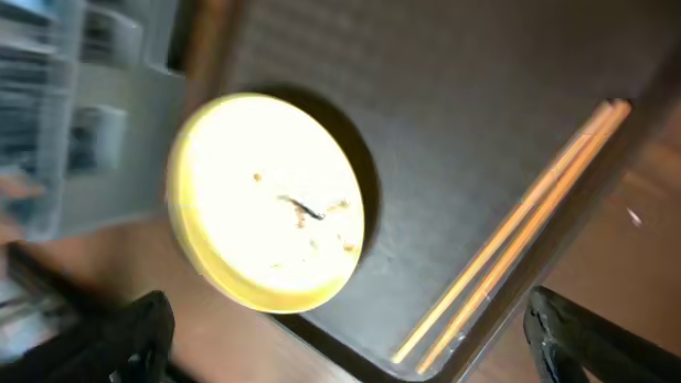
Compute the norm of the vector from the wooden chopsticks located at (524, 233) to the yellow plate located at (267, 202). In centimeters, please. 20.4 cm
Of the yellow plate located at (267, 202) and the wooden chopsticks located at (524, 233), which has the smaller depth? The wooden chopsticks
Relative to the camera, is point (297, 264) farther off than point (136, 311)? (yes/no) Yes
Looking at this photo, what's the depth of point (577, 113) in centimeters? 21.7 cm
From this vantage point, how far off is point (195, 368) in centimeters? 41.3 cm
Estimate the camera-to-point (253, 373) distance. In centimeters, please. 37.7 cm
